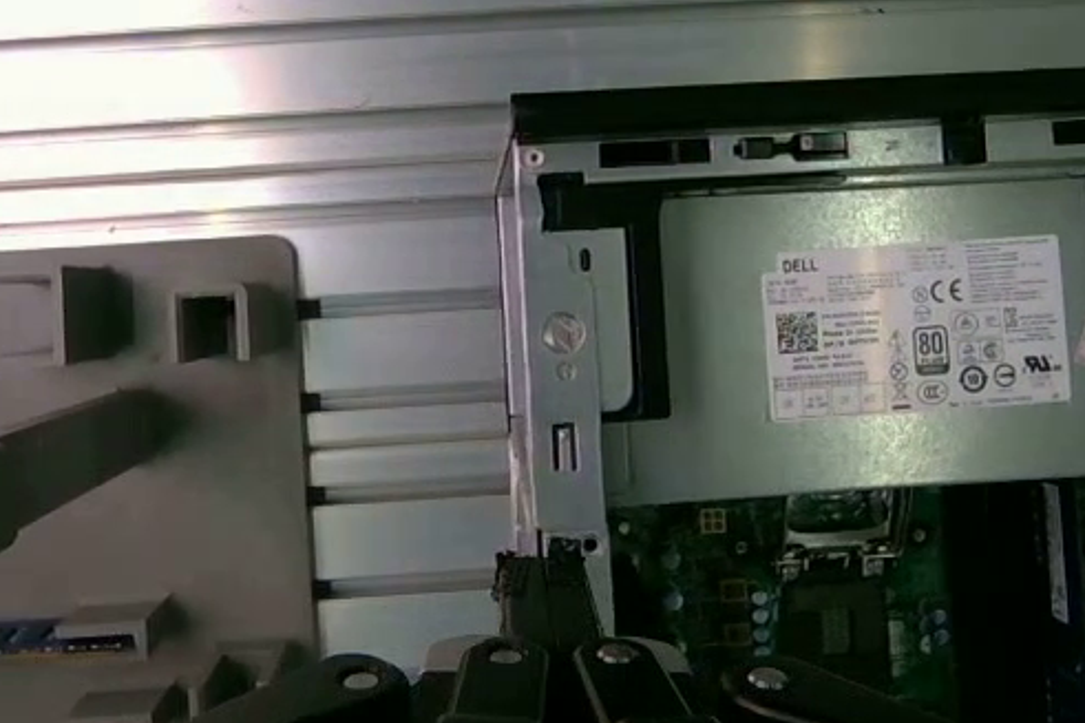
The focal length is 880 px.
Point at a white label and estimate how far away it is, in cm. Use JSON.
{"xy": [931, 326], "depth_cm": 21.9}
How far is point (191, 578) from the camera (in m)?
0.36
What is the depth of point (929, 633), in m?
0.36
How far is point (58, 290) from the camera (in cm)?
32.8
